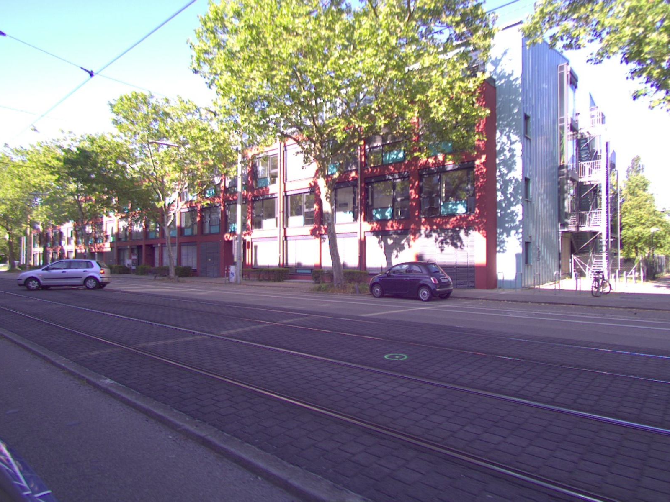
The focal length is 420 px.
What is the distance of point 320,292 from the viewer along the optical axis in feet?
65.5

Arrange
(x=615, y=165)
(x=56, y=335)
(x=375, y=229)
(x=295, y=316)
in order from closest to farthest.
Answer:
(x=56, y=335)
(x=295, y=316)
(x=375, y=229)
(x=615, y=165)

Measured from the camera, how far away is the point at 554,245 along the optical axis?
24.7 meters

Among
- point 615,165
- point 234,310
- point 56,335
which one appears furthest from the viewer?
point 615,165

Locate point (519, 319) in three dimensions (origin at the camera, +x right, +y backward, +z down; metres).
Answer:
(4.77, -10.74, 1.72)

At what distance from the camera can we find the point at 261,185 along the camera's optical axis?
32.3 meters

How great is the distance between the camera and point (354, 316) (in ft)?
35.4

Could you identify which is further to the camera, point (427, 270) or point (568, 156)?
point (568, 156)

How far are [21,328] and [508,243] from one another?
1950 cm

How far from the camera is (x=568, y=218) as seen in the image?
83.3ft

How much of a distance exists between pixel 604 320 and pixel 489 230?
33.6 feet

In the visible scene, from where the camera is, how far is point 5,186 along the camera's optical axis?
47.7 meters

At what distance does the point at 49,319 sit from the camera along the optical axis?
33.5ft

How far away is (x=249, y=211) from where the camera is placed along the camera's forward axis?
32.9 meters

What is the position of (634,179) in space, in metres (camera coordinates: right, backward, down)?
(30.48, -42.19, -7.05)

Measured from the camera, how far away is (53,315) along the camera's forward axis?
1087 centimetres

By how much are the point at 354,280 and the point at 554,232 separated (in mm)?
12397

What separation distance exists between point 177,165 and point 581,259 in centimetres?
3108

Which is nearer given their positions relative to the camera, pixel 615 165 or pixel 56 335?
pixel 56 335

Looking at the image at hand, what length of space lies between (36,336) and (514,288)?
19269mm

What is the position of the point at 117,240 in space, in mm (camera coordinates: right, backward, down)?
(-26041, -50352, -1242)

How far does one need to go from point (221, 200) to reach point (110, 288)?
1515 cm

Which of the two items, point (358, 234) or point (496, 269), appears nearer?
point (496, 269)
